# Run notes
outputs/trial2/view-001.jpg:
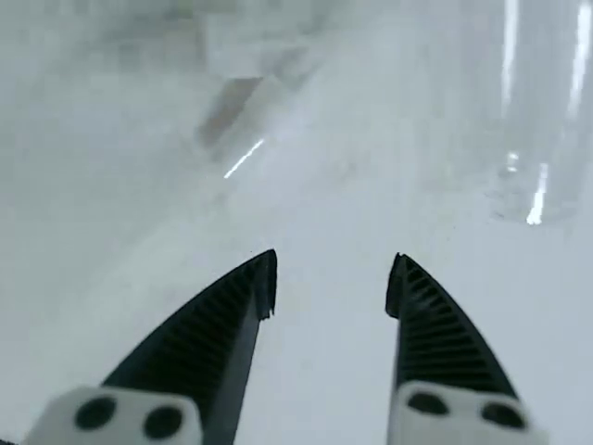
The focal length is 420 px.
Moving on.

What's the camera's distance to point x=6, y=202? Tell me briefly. Somewhere near 16.4 cm.
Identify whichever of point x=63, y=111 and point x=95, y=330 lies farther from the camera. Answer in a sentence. Point x=95, y=330 sits farther back.
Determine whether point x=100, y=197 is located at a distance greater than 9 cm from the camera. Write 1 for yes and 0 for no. 1
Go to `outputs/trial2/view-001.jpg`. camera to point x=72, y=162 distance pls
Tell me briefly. Maybe 16.4 cm.
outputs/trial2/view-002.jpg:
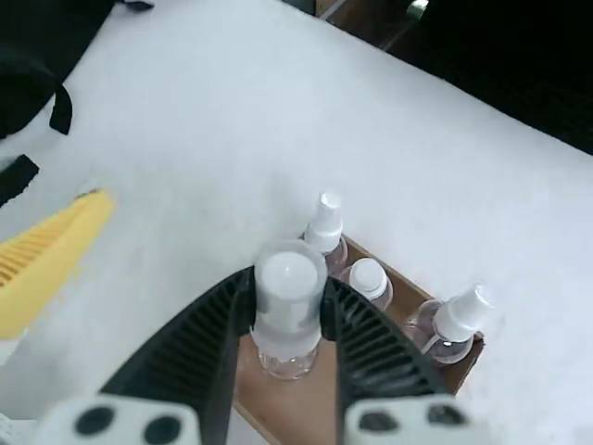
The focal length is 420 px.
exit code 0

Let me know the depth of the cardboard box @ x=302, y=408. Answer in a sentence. The camera is 33.1 cm from the cardboard box @ x=302, y=408.
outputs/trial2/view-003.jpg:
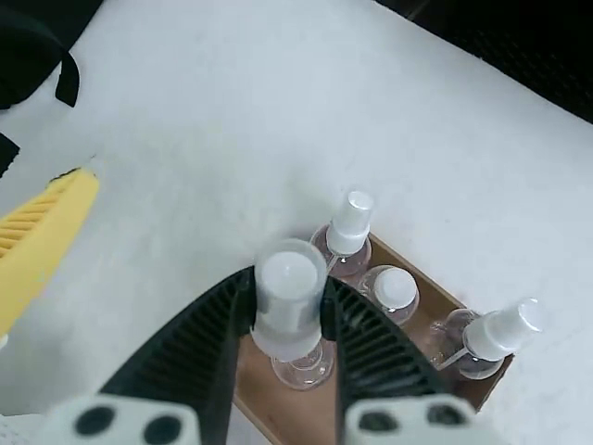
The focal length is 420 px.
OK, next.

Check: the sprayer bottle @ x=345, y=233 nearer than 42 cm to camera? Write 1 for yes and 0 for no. 1
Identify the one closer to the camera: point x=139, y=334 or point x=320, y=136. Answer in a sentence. The closer one is point x=139, y=334.
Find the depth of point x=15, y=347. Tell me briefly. Approximately 33.4 cm.
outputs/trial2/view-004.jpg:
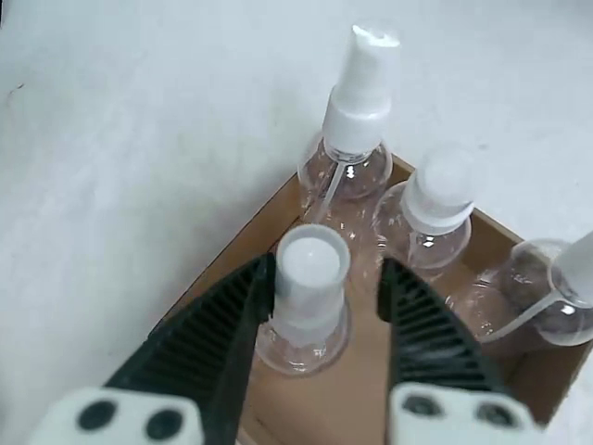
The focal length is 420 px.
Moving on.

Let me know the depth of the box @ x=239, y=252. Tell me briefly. 22.8 cm.
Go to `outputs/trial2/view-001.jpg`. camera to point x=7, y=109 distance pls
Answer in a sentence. Its depth is about 15.2 cm.
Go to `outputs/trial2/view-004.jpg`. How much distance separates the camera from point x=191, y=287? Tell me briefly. Roughly 21.0 cm from the viewpoint.
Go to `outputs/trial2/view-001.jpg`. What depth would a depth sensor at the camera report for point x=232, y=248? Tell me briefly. About 19.7 cm.
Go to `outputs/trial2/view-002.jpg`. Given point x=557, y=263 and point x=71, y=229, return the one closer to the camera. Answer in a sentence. Pretty sure it's point x=71, y=229.
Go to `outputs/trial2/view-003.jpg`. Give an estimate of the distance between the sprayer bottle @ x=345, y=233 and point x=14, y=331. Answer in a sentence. The distance is about 29.1 cm.
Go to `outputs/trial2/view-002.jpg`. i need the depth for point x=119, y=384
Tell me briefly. Approximately 8.2 cm.
